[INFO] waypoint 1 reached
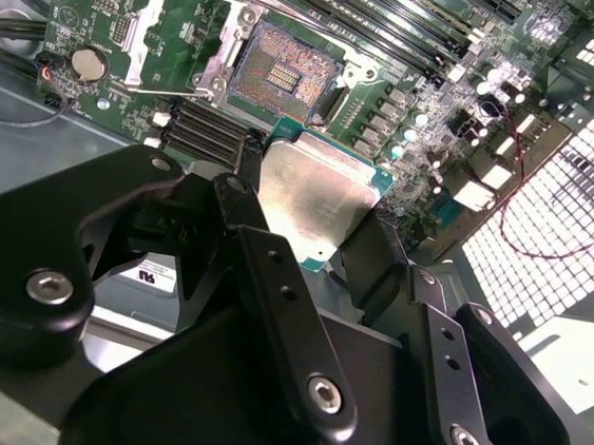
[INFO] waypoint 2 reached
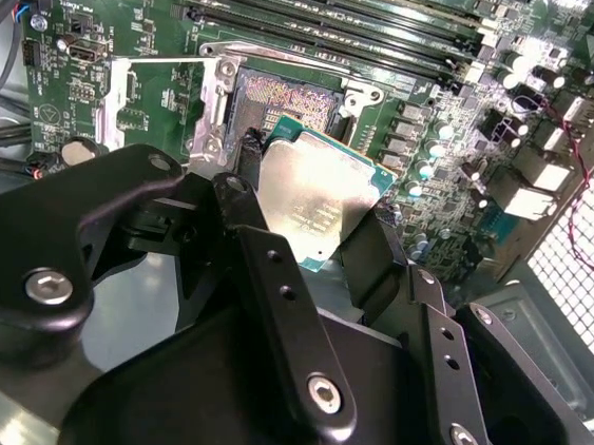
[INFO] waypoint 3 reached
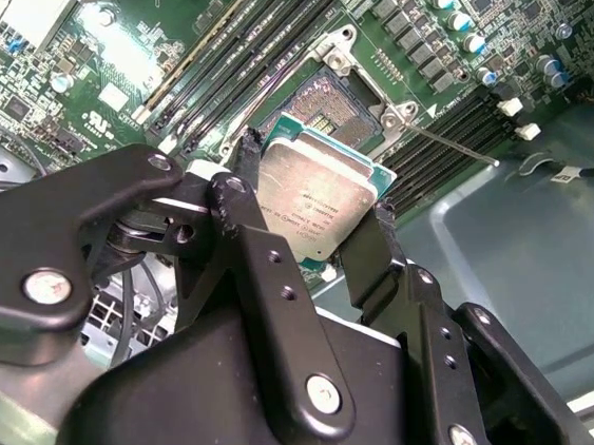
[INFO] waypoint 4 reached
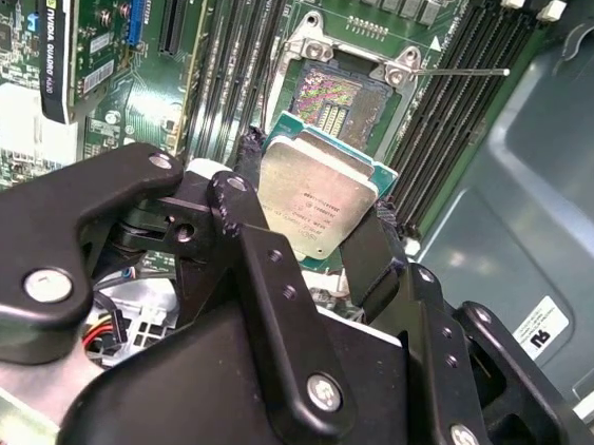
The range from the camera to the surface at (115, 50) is 19.0 cm.
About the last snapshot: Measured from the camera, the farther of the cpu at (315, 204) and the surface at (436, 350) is the cpu at (315, 204).
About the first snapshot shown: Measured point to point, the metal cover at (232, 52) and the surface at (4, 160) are 14.4 cm apart.
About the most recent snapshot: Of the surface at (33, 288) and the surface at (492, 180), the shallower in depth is the surface at (33, 288).
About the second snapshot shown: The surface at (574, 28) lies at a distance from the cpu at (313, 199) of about 18.3 cm.
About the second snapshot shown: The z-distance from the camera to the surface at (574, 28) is 21.7 cm.
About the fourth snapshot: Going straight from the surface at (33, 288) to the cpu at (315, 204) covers 9.9 cm.
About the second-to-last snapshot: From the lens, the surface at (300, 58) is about 22.1 cm away.
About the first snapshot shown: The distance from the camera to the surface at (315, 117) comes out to 28.2 cm.
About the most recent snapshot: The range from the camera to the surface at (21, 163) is 24.8 cm.
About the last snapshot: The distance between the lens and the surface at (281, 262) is 8.7 cm.
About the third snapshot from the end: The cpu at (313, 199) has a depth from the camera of 14.0 cm.
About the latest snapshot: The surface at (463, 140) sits 24.8 cm from the camera.
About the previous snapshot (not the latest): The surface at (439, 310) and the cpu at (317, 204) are 5.7 cm apart.
